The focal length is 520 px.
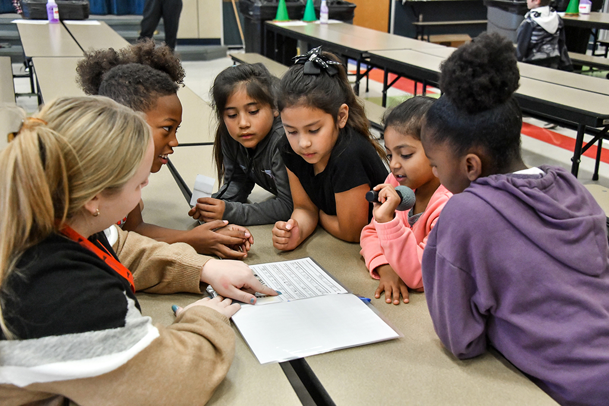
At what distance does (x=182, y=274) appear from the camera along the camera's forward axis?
1.18 m

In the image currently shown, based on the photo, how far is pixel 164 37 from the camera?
25.1 feet

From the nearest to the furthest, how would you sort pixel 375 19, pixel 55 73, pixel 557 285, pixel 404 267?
pixel 557 285, pixel 404 267, pixel 55 73, pixel 375 19

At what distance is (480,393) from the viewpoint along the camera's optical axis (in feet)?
2.85

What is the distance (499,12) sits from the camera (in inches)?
253

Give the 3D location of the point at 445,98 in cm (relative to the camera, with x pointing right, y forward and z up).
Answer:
(26, 97, 19)

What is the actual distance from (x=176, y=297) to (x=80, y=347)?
1.52 feet

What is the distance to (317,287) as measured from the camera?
3.99ft

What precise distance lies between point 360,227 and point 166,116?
25.5 inches

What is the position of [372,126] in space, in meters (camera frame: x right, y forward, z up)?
(0.42, 3.18, 0.47)

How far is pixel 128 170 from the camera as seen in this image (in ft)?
2.68

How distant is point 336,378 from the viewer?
896 mm

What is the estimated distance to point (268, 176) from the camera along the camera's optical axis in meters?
1.85

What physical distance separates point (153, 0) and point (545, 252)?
658cm

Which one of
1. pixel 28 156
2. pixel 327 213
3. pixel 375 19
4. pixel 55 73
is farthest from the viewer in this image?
pixel 375 19

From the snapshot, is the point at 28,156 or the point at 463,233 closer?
the point at 28,156

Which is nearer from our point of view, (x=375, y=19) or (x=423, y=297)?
(x=423, y=297)

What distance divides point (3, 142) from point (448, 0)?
846 cm

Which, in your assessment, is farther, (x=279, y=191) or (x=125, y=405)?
(x=279, y=191)

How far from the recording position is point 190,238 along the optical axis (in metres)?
1.41

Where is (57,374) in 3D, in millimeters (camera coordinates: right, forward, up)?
(-339, 717, -236)

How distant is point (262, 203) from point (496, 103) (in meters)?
0.92

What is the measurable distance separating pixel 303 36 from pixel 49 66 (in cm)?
231
